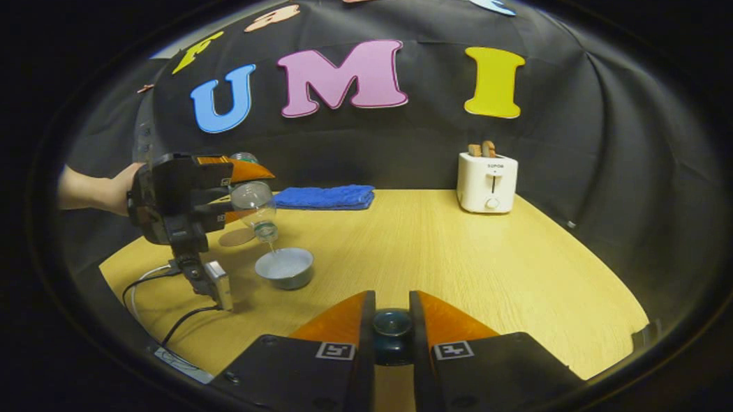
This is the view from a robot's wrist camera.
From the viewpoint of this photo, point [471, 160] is 40.6 cm away.
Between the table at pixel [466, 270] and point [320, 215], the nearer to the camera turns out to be the table at pixel [466, 270].
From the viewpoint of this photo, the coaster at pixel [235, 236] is 43.0 cm away.
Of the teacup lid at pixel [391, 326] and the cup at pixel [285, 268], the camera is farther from the cup.
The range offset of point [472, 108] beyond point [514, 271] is 21.3 cm.
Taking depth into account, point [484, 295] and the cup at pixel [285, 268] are 27.9 cm apart.
